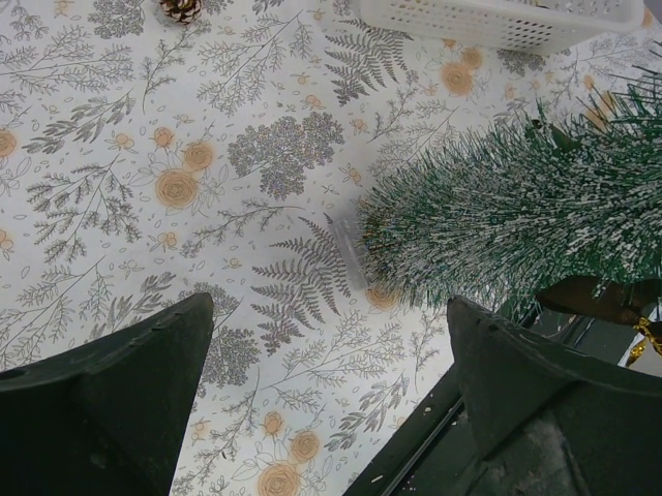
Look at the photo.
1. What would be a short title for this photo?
Artificial tree on a patterned tablecloth
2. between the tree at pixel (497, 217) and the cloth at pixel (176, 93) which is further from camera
the cloth
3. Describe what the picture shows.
Two dark gripper fingers reach over a surface covered with a botanical print, with a bushy artificial tree on the right, a pine cone at the top left and part of a white plastic basket at the top.
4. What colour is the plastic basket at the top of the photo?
White
